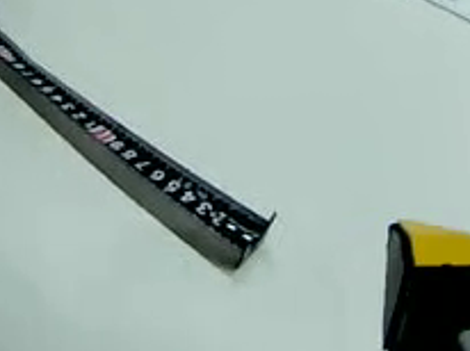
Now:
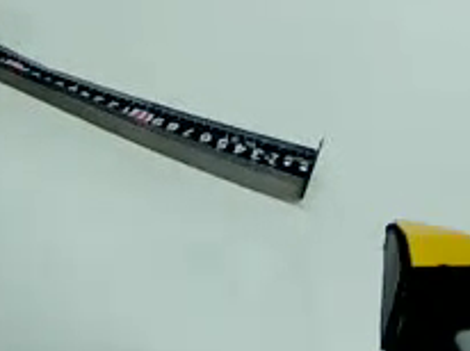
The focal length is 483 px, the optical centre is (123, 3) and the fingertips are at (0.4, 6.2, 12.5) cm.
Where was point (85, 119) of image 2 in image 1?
[51, 125]
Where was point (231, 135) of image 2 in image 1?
[185, 180]
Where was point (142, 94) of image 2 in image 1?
[119, 112]
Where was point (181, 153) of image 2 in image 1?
[130, 186]
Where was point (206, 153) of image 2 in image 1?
[155, 193]
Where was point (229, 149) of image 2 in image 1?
[177, 194]
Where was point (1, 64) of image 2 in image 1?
out of view
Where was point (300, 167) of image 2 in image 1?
[243, 235]
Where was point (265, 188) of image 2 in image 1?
[202, 246]
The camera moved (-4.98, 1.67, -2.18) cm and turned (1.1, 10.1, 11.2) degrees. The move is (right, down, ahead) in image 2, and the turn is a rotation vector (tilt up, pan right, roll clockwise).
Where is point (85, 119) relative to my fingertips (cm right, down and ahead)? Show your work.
Same point in image 1: (51, 125)
Lens distortion: small
Corrected for the turn = (51, 125) rotated by (-1.1, -10.1, -11.2) degrees = (-12, 161)
Shift in x = -12 - 85 = -97 px
Pixels from centre = -12 - 123 = -135 px
Depth = (focal length * move right - pixels from centre * move ahead) / shift = (483 * (-4.98) - (-135) * (-2.18)) / (-97) = (-2405.34 - 294.3) / (-97) = -2699.64 / (-97) = 27.8 cm
Right of the camera: about -2.3 cm
Down from the camera: about 6.8 cm
From the fingertips = (right, down, depth) - fingertips = (-2.3, 6.8, 27.8) - (0.4, 6.2, 12.5) = (-2.7, 0.6, 15.3) cm
Is that point where the fingertips would close? no
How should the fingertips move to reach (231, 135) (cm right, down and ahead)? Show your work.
Same point in image 1: (185, 180)
Lens distortion: large, but it mostly cancels out here
Corrected for the turn = (185, 180) rotated by (-1.1, -10.1, -11.2) degrees = (134, 181)
Shift in x = 134 - 231 = -97 px
Pixels from centre = 134 - 123 = 11 px
Depth = (focal length * move right - pixels from centre * move ahead) / shift = (483 * (-4.98) - 11 * (-2.18)) / (-97) = (-2405.34 - (-23.98)) / (-97) = -2381.36 / (-97) = 24.6 cm
Right of the camera: about 5.7 cm
Down from the camera: about 7.0 cm
From the fingertips = (right, down, depth) - fingertips = (5.7, 7.0, 24.6) - (0.4, 6.2, 12.5) = (5.3, 0.8, 12.1) cm
Is that point where the fingertips would close? no
